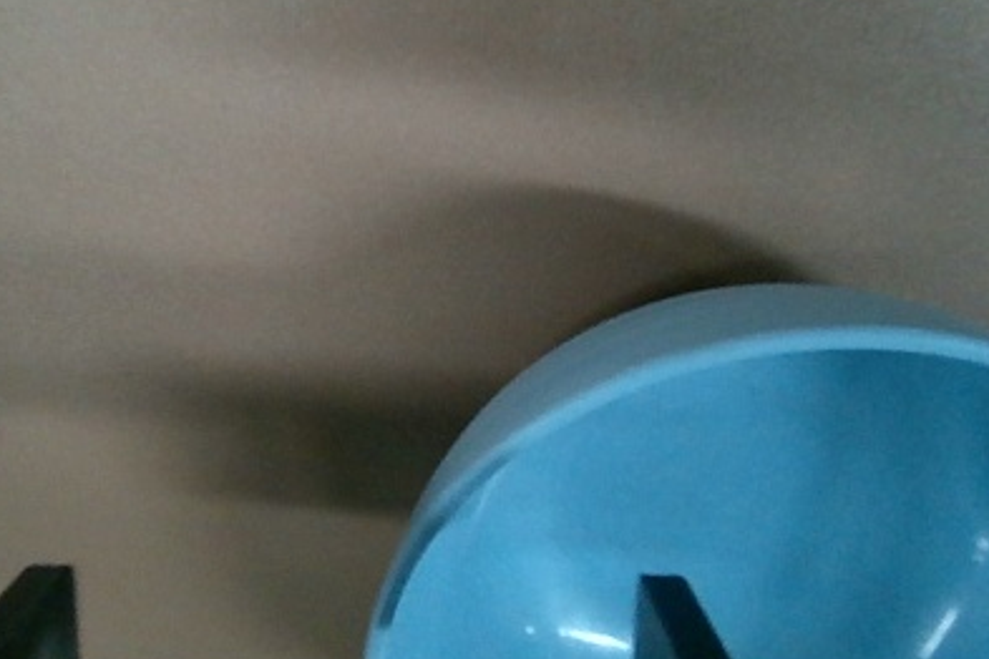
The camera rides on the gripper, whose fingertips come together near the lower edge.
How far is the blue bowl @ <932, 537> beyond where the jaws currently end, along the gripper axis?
Around 1.2 inches.
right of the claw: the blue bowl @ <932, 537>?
Yep.
